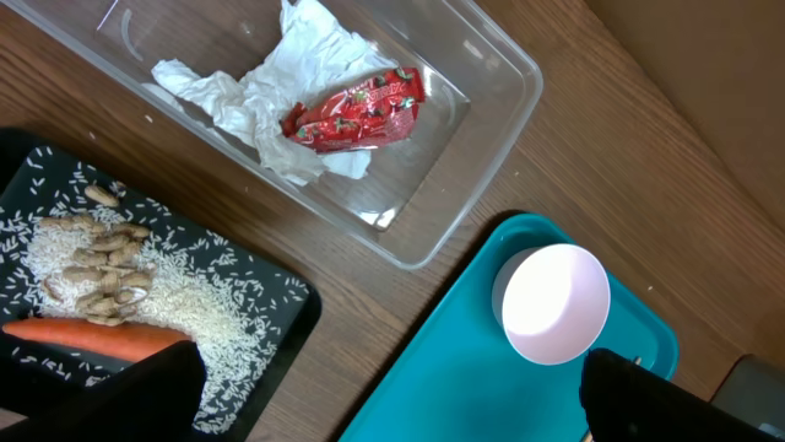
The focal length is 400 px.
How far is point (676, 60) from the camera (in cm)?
40.3
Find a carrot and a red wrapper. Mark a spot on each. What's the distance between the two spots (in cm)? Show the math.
Carrot: at (85, 334), depth ≈ 31.5 cm
Red wrapper: at (356, 111), depth ≈ 30.7 cm
Offset in the image plane ≈ 28.0 cm
Depth offset = 31.5 − 30.7 = 0.8 cm
Total distance = √(offset in the image plane² + depth offset²) = √(28.0² + 0.8²) = 28.0 cm
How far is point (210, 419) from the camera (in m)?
0.362
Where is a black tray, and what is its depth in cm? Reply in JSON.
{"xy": [301, 312], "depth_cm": 37.1}
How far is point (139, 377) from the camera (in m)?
0.073
